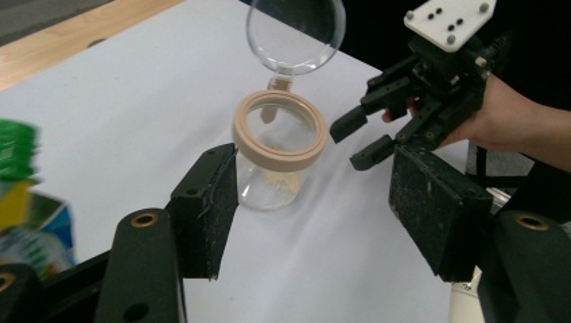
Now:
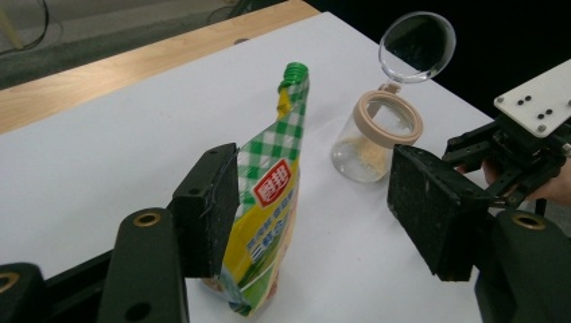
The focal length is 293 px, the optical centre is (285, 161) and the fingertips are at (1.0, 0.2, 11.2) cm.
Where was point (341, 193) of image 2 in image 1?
[246, 229]
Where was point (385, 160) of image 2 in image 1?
[298, 172]
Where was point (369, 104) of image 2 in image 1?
[260, 109]
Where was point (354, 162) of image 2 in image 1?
[259, 183]
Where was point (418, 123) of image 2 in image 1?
[321, 125]
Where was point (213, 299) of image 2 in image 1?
out of view
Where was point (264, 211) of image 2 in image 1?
out of view
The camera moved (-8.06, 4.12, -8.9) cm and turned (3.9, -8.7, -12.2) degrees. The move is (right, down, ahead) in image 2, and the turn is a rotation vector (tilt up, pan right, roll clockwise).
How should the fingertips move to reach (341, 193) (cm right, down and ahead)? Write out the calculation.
Same point in image 1: (246, 229)
Lens distortion: small
Corrected for the turn = (246, 229) rotated by (-3.9, 8.7, 12.2) degrees = (274, 244)
Shift in x = 274 − 341 = -67 px
Pixels from centre = 274 − 285 = -11 px
Depth = (focal length × move right − pixels from centre × move ahead) ÷ shift = (293 × (-8.06) − (-11) × (-8.9)) ÷ (-67) = (-2361.58 − 97.9) ÷ (-67) = -2459.48 ÷ (-67) = 36.7 cm
Right of the camera = (x − centre x) × depth ÷ focal length = (341 − 285) × 36.7 ÷ 293 = 7.0 cm
Down from the camera = (y − centre y) × depth ÷ focal length = (193 − 161) × 36.7 ÷ 293 = 4.0 cm
From the fingertips = (right, down, depth) − fingertips = (7.0, 4.0, 36.7) − (1.0, 0.2, 11.2) = (6.0, 3.8, 25.5) cm
Would closing now pinch that exact spot? no
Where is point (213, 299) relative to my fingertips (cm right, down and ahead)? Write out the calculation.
Same point in image 1: out of view, so can't triangulate
Depth ≈ 26.2 cm
Right of the camera = (x − centre x) × depth ÷ focal length = (213 − 285) × 26.2 ÷ 293 = -6.4 cm
Down from the camera = (y − centre y) × depth ÷ focal length = (299 − 161) × 26.2 ÷ 293 = 12.3 cm
From the fingertips = (right, down, depth) − fingertips = (-6.4, 12.3, 26.2) − (1.0, 0.2, 11.2) = (-7.4, 12.1, 15.0) cm
Would closing now pinch that exact spot? no
